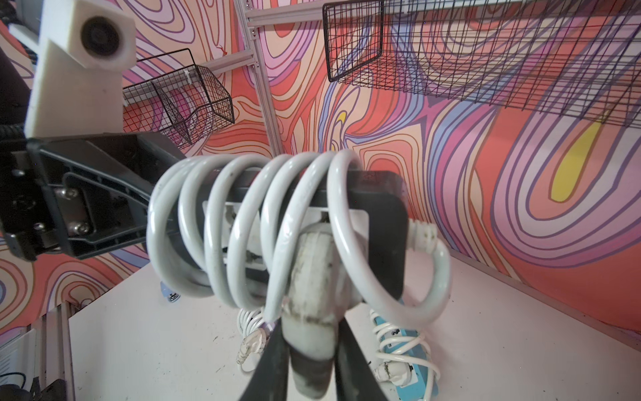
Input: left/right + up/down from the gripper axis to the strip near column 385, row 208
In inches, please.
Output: To line the gripper up with the strip near column 385, row 208 in its own frame, it should move 1.1in to the right and 1.9in up.
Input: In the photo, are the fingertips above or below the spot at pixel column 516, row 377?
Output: The fingertips appear above the spot at pixel column 516, row 377 in the photo.
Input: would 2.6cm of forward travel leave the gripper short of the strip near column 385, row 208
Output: no
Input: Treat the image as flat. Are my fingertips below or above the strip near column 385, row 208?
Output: In the image, the fingertips are below the strip near column 385, row 208.
